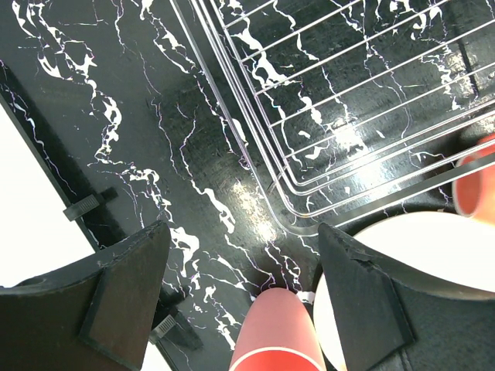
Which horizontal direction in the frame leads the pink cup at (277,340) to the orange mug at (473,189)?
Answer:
Right
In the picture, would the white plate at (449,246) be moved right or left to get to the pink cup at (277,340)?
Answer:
Left
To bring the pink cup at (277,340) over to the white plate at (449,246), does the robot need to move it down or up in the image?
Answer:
Up
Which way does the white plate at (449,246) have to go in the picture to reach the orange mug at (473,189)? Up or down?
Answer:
Up
